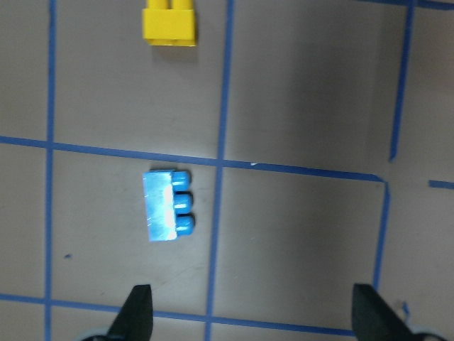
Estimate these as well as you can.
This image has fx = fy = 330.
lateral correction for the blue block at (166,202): 0.10 meters to the left
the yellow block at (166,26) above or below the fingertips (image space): above
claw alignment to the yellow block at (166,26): 0.09 meters to the left, then 0.21 meters up
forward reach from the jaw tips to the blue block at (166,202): 0.28 meters
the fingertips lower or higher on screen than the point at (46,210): lower
